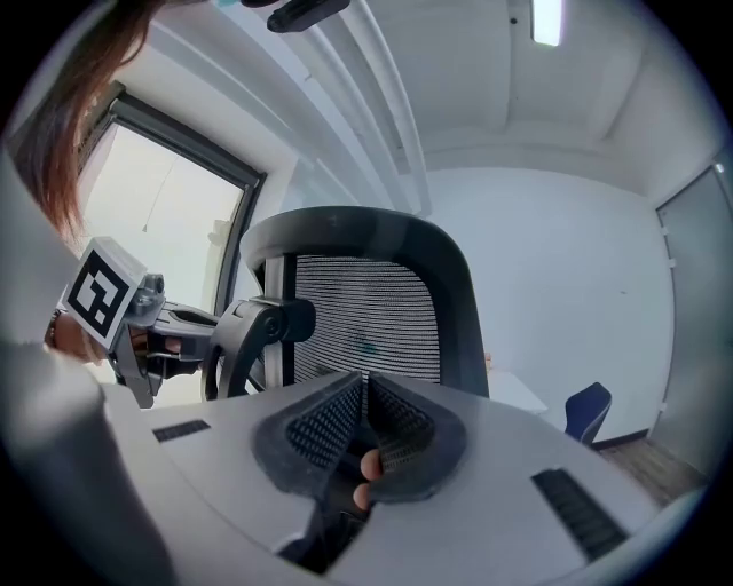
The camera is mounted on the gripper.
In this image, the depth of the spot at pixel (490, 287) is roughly 1.094 metres.
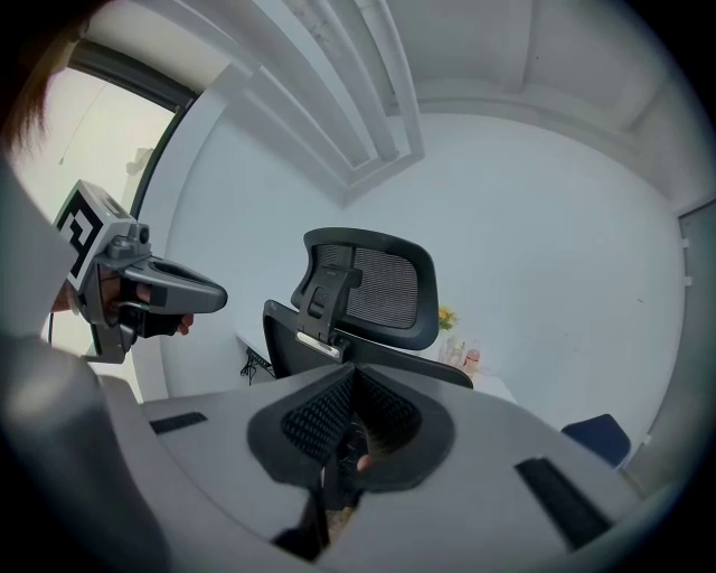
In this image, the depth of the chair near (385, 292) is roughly 0.278 metres.
